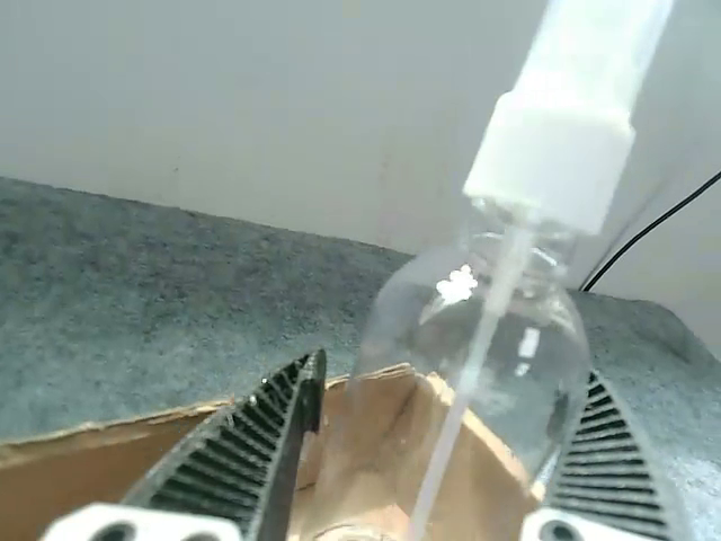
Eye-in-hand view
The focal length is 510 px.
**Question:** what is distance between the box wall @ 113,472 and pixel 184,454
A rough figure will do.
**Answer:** 4 centimetres

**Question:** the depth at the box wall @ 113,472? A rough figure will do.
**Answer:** 11 centimetres

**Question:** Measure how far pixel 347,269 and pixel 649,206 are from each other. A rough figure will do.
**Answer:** 25 centimetres

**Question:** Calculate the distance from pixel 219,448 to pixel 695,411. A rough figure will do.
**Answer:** 31 centimetres

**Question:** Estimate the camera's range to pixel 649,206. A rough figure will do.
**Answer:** 39 centimetres

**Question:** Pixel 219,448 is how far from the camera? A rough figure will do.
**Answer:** 9 centimetres

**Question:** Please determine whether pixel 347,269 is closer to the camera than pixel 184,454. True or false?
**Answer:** false

